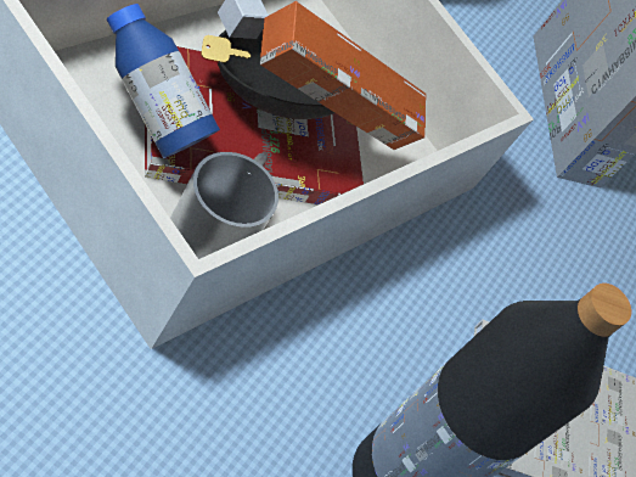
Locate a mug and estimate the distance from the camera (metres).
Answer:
(229, 197), 0.976 metres

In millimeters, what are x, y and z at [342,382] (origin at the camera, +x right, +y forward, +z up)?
(21, 970, -123)

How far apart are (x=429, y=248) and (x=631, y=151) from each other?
0.26m

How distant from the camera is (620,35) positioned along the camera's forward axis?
1139 millimetres

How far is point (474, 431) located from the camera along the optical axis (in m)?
0.78

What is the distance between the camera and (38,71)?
0.89 metres

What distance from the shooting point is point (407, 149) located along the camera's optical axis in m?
1.14

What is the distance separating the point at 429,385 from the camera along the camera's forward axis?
2.720 ft

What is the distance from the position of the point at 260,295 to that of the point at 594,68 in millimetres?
453

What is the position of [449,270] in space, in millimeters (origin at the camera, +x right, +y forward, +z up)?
(126, 1081, -31)

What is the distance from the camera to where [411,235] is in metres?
1.09

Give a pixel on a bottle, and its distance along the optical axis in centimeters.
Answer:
(489, 404), 75.6 centimeters

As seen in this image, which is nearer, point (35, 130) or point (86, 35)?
point (35, 130)

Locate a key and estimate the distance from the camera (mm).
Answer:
(219, 49), 1019 mm

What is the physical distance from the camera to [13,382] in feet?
2.83

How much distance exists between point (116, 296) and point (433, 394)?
0.28 metres

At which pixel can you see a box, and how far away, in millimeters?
[342,76], 951 millimeters

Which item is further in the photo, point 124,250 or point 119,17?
point 119,17

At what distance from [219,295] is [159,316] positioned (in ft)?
0.17

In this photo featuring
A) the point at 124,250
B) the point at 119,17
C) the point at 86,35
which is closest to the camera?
the point at 124,250

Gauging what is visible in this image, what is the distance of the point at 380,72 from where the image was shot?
3.260 ft
